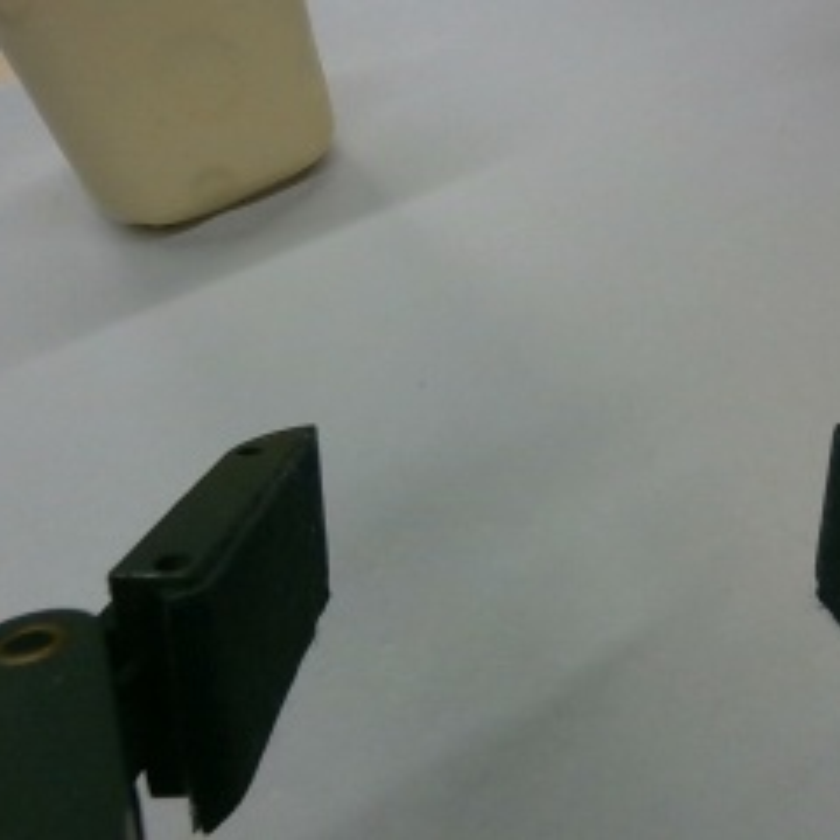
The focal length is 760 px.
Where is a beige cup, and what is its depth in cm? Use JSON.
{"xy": [173, 85], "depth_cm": 21.3}
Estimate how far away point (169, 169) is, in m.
0.228
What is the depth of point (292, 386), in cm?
20.2
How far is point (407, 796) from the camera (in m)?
0.136
